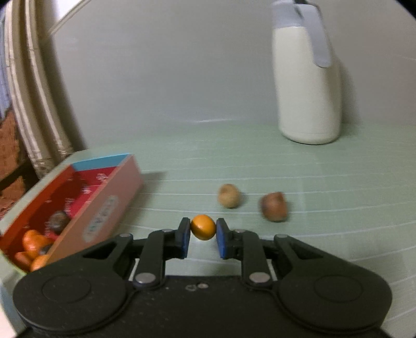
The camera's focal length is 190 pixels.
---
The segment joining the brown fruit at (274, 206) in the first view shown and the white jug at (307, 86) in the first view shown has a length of 0.21 m.
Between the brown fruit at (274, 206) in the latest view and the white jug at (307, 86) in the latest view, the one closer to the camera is the brown fruit.
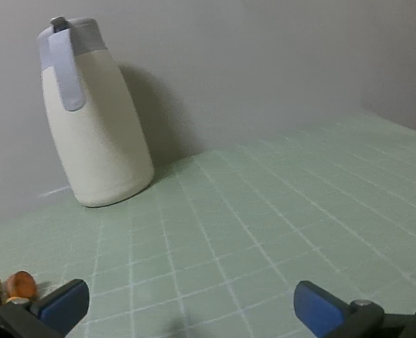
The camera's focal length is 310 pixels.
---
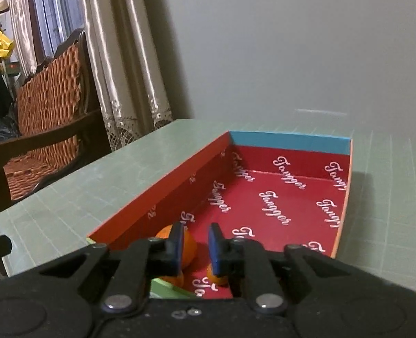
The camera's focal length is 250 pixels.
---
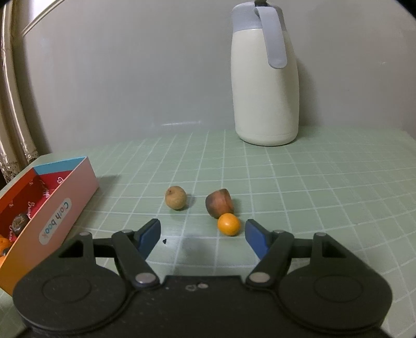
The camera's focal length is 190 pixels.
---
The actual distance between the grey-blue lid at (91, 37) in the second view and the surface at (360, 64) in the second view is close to 0.52 m.
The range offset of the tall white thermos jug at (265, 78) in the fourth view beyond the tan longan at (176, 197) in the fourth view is 0.05 m.
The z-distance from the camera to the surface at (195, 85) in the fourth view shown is 0.42 m.
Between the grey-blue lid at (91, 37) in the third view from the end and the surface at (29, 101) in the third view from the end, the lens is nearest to the grey-blue lid at (91, 37) in the third view from the end.
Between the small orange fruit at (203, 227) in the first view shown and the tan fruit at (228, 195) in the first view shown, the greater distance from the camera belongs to the tan fruit.
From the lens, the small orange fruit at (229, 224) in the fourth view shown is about 0.18 m away.
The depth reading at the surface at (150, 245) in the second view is 0.30 m.
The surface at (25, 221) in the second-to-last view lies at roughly 0.32 m from the camera.
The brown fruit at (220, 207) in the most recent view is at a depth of 0.19 m.
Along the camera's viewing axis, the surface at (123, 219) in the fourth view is 0.22 m out.
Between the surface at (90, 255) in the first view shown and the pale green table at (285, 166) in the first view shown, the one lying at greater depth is the pale green table at (285, 166) in the first view shown.
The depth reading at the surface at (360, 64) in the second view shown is 0.59 m.
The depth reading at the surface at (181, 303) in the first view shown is 0.05 m.
